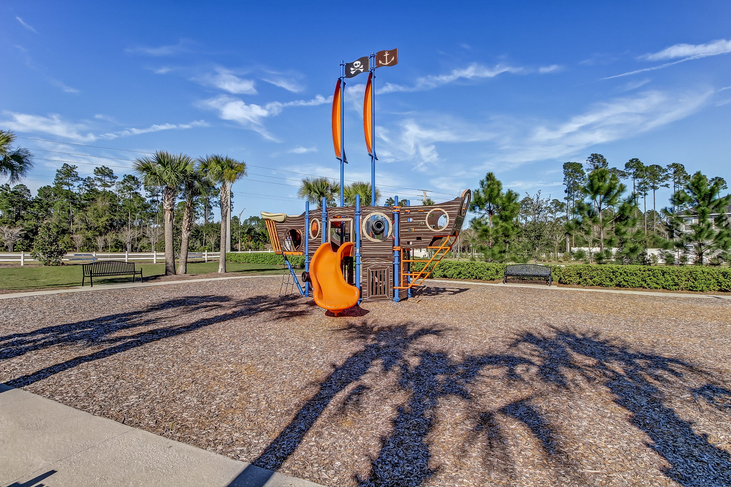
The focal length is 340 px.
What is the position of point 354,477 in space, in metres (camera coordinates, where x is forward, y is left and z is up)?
(2.78, 0.09, -1.89)

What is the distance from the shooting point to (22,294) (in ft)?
38.0

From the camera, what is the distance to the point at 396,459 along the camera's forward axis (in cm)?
301

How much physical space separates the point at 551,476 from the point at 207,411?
3.45 m

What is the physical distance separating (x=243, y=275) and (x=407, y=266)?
12.2 meters

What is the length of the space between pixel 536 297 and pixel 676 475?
410 inches

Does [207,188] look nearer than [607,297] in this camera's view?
No

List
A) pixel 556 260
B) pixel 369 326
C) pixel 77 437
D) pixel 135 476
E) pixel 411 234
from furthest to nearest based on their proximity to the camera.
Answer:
pixel 556 260, pixel 411 234, pixel 369 326, pixel 77 437, pixel 135 476

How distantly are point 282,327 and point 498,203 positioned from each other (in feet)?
49.9

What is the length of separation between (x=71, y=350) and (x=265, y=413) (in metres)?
4.53

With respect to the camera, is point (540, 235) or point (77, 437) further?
point (540, 235)

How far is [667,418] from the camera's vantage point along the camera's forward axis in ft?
12.4

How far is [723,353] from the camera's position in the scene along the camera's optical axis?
20.1ft

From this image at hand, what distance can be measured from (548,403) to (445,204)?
24.4ft

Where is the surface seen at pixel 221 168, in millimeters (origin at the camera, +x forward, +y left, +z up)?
(22500, 9399, 4927)

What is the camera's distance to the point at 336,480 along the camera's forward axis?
8.94 ft

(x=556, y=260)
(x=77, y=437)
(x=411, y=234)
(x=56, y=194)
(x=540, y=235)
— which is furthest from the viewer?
(x=56, y=194)

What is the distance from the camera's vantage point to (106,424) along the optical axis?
137 inches

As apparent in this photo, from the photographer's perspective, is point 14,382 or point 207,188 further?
point 207,188

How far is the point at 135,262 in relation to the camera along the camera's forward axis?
30.7 meters

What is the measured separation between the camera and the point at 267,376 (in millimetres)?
4977

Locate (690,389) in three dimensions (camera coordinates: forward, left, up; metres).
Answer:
(4.59, -4.34, -1.95)

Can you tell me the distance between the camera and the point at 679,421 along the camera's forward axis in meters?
3.71
